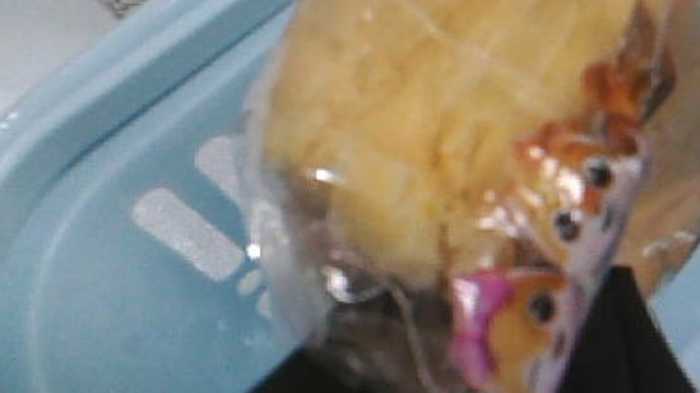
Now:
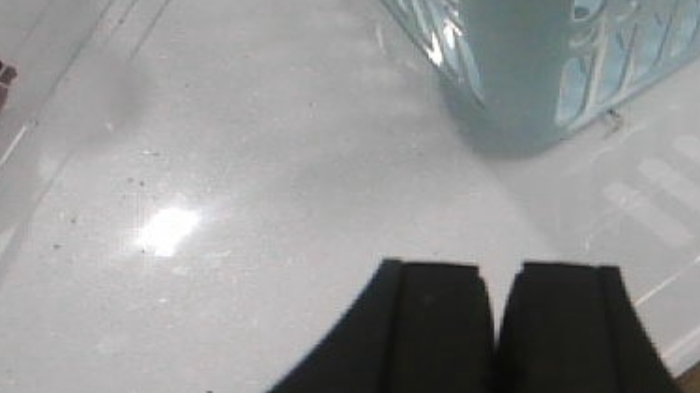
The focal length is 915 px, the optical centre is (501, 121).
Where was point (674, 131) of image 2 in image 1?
out of view
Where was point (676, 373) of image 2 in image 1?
out of view
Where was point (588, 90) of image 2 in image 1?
out of view
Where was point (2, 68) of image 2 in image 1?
out of view
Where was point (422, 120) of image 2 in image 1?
out of view
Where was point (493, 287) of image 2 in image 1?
out of view
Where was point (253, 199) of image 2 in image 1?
out of view
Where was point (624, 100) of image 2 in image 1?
out of view
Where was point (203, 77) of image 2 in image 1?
out of view
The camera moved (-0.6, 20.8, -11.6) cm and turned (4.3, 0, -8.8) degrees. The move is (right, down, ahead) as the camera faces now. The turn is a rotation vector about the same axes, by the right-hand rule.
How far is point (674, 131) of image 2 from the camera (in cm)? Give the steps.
Match in image 1: out of view, so can't triangulate
Depth: about 39.5 cm
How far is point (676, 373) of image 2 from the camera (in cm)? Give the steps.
Match in image 1: out of view, so can't triangulate
Depth: about 34.5 cm
